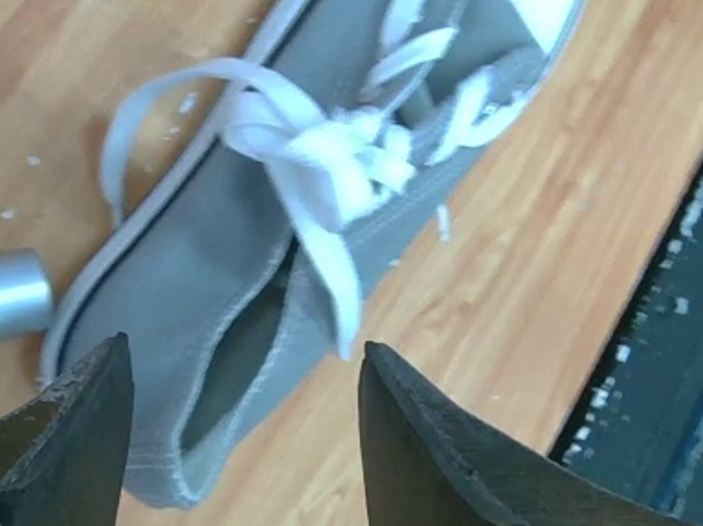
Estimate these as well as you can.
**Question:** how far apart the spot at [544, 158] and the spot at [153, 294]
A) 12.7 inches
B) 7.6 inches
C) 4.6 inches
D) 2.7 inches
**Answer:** B)

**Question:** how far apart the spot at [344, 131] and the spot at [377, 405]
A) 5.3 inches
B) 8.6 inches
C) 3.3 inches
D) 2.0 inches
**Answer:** C)

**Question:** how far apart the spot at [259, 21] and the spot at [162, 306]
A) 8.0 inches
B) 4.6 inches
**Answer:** B)

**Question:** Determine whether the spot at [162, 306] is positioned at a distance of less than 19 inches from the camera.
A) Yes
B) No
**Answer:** A)

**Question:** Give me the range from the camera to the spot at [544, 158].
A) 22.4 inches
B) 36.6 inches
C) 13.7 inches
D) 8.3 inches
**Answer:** C)

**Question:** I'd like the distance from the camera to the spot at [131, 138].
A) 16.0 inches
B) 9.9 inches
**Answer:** B)

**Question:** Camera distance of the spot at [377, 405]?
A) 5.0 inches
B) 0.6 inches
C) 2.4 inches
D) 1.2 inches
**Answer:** A)

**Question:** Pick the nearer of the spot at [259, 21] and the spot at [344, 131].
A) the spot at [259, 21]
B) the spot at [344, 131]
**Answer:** B)

